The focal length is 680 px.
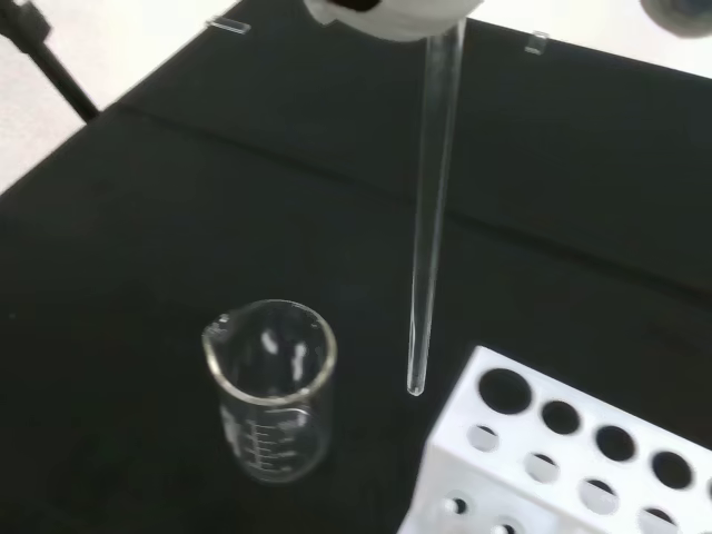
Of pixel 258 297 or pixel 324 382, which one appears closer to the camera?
pixel 324 382

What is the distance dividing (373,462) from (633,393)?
0.191 meters

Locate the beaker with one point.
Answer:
(272,388)

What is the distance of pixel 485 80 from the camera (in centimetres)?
73.9

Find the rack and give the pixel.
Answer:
(556, 457)

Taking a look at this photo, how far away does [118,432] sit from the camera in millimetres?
433

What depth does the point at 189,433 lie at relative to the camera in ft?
1.428

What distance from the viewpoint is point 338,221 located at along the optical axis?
576 mm

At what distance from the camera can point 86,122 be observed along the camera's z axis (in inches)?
25.70

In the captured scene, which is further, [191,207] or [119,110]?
[119,110]

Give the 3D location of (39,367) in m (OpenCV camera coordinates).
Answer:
(-0.215, 0.067, 0.461)

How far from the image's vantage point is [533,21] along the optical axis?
83.4 cm

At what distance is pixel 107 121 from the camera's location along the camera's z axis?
2.127 ft

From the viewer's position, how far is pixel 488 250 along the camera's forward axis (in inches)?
22.18

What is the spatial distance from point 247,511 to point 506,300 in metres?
0.249

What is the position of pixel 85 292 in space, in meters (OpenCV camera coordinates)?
(-0.203, 0.018, 0.508)

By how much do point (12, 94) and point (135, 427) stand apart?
152.5 cm

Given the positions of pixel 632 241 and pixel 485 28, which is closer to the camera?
pixel 632 241

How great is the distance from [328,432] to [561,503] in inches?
5.59
